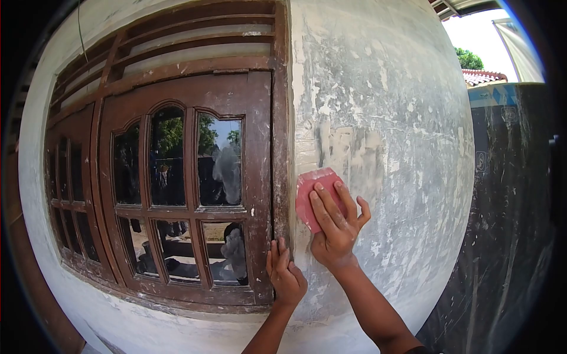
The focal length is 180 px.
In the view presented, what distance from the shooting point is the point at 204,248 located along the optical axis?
0.396m

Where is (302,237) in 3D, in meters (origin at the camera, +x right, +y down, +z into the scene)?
(0.041, 0.121, 0.381)

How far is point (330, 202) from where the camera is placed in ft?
0.903

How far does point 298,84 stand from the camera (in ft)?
1.108

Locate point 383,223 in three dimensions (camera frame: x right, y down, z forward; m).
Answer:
(0.263, 0.111, 0.414)

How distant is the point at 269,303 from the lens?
42.8cm

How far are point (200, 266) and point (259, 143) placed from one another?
33.4cm

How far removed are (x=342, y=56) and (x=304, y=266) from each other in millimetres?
514

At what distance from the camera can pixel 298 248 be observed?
38.3 centimetres

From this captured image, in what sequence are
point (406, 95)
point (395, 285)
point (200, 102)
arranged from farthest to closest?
1. point (395, 285)
2. point (406, 95)
3. point (200, 102)

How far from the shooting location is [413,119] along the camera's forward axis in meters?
0.397

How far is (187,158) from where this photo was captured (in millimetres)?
360

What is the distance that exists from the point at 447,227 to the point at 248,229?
2.434ft

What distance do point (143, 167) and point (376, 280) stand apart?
0.711 meters

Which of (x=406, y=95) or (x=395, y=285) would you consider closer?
(x=406, y=95)

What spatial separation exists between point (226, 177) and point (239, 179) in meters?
0.028

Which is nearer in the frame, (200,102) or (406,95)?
(200,102)

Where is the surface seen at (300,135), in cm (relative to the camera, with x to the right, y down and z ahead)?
(3.4, -9.1, 35.5)

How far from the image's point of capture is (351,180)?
1.258 feet

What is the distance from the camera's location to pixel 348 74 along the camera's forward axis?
0.351 metres

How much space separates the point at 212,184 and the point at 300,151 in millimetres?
206

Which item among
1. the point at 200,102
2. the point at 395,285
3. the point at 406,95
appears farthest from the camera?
the point at 395,285
